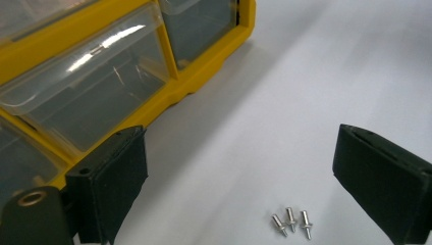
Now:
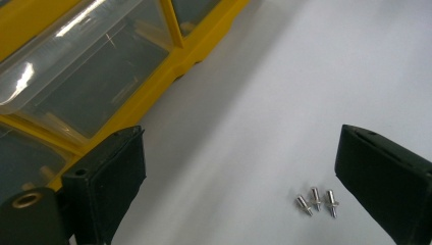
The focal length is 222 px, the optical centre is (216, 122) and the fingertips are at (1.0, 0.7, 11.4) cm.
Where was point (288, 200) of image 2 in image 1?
[264, 221]
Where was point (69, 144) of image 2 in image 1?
[65, 155]
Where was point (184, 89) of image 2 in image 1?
[177, 115]
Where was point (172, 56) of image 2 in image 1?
[168, 86]
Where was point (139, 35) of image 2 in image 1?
[141, 67]
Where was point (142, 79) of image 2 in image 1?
[138, 104]
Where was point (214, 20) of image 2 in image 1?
[207, 59]
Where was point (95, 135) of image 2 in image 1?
[89, 149]
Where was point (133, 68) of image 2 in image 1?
[133, 95]
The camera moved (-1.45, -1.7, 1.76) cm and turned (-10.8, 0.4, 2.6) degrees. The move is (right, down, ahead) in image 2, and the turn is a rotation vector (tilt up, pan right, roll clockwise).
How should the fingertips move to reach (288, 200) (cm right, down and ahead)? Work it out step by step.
Same point in image 1: (264, 221)
Lens distortion: small
Without the rotation = (264, 221) rotated by (10.8, -0.4, -2.6) degrees = (263, 172)
Parallax in y = 172 - 200 = -28 px
Pixels from centre = 172 - 122 = 50 px
Depth = (focal length × move down - pixels from centre × move ahead) / parallax = (222 × (-1.7) - 50 × 1.76) / (-28) = (-377.4 - 88) / (-28) = -465.4 / (-28) = 16.6 cm
Right of the camera = (x - centre x) × depth / focal length = (288 - 216) × 16.6 / 222 = 5.4 cm
Down from the camera = (y - centre y) × depth / focal length = (200 - 122) × 16.6 / 222 = 5.8 cm
From the fingertips = (right, down, depth) - fingertips = (5.4, 5.8, 16.6) - (1.0, 0.7, 11.4) = (4.4, 5.1, 5.2) cm
Between the fingers? no
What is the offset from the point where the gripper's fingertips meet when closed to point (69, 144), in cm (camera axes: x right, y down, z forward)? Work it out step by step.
Same point in image 1: (65, 155)
Lens distortion: small
Without the rotation = (65, 155) rotated by (10.8, -0.4, -2.6) degrees = (65, 120)
Parallax in y = 120 - 144 = -24 px
Pixels from centre = 120 - 122 = -2 px
Depth = (focal length × move down - pixels from centre × move ahead) / parallax = (222 × (-1.7) - (-2) × 1.76) / (-24) = (-377.4 - (-3.52)) / (-24) = -373.88 / (-24) = 15.6 cm
Right of the camera = (x - centre x) × depth / focal length = (69 - 216) × 15.6 / 222 = -10.3 cm
Down from the camera = (y - centre y) × depth / focal length = (144 - 122) × 15.6 / 222 = 1.5 cm
From the fingertips = (right, down, depth) - fingertips = (-10.3, 1.5, 15.6) - (1.0, 0.7, 11.4) = (-11.3, 0.8, 4.2) cm
Between the fingers? no
